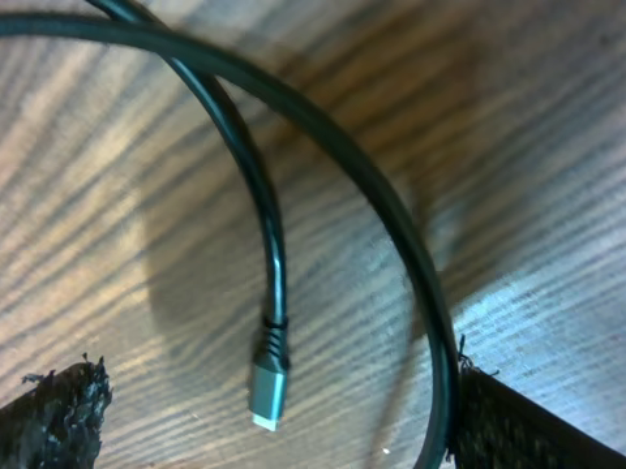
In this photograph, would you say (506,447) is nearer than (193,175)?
Yes

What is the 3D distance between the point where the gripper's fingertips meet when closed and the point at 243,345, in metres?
0.031

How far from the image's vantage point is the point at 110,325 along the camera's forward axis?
0.126 m

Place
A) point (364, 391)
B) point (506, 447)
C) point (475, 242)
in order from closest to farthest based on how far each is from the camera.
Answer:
point (506, 447) < point (475, 242) < point (364, 391)

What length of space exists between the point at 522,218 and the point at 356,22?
0.053 metres

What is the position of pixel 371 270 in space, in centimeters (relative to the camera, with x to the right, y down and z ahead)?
(1.4, 0.9, 10.4)

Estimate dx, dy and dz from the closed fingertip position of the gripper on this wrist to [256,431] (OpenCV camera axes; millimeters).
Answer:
(-12, 31, 45)

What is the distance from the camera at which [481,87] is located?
3.22 inches

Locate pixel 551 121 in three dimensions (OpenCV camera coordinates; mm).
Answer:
(45, -22, 83)

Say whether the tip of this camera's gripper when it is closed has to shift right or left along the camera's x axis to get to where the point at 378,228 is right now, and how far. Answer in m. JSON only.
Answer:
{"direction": "right", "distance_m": 0.022}

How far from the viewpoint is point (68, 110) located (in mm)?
94

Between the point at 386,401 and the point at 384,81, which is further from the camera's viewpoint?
the point at 386,401

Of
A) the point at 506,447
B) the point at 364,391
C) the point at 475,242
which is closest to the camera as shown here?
the point at 506,447

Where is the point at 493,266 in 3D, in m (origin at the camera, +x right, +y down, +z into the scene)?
(0.041, 0.007, 0.099)

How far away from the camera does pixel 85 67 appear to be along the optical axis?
0.089 m

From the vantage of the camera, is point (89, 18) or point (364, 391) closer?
point (89, 18)

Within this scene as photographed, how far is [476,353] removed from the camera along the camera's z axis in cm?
11.2

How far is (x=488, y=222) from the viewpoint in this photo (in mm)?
94

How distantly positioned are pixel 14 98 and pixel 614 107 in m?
0.127

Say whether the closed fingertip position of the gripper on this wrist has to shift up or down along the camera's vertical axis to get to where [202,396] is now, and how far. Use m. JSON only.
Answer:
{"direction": "down", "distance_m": 0.018}

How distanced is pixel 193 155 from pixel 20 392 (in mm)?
125

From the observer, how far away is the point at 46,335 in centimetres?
13.2

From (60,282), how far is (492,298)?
11.8 cm

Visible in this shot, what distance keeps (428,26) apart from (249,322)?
3.28 inches

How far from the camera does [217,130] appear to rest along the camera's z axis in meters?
0.092

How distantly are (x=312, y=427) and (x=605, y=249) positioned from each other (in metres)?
0.095

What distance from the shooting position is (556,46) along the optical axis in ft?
0.254
